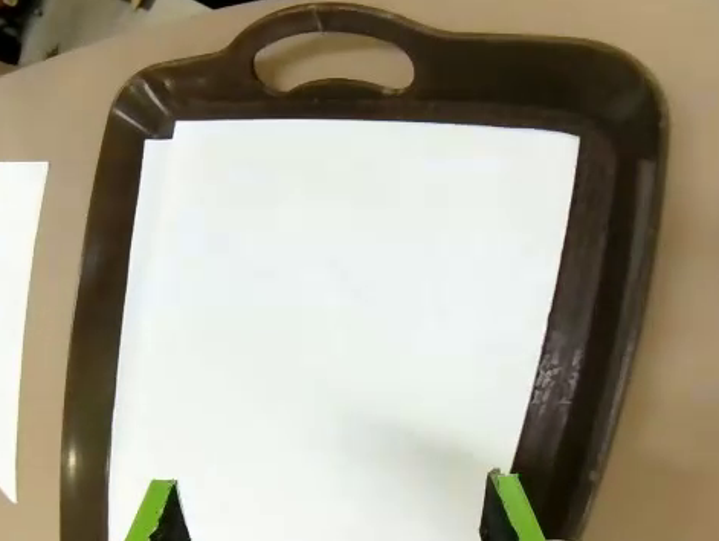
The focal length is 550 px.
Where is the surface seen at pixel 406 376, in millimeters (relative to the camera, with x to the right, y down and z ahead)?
(19, 41, 211)

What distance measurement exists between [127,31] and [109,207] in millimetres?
1966

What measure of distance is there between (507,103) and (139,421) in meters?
0.252

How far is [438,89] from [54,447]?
13.47 inches

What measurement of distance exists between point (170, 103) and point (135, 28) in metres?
1.921

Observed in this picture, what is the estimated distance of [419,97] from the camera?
0.715 feet

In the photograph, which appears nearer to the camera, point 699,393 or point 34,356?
point 699,393

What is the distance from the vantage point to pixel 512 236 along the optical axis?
0.196m

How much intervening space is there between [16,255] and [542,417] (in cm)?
40.4

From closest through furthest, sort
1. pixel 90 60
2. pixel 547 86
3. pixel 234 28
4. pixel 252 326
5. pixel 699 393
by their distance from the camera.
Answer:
pixel 699 393, pixel 547 86, pixel 252 326, pixel 234 28, pixel 90 60

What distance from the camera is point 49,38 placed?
7.428 feet

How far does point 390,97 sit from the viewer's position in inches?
8.86

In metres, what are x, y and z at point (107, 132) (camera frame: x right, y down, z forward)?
(-0.144, -0.083, 0.290)

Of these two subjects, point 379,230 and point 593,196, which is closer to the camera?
point 593,196

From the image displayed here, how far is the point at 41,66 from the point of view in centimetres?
40.5

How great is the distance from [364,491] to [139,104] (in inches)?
9.43

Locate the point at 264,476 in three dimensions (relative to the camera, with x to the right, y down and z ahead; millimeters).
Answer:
(-44, 95, 241)

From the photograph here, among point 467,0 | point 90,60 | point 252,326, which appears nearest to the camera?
point 467,0

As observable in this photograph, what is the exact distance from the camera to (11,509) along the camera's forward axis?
380 mm

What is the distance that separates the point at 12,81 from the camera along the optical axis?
43.8 centimetres

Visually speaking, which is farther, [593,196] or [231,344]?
[231,344]

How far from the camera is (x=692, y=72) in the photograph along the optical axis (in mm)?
169

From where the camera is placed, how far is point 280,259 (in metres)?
0.246
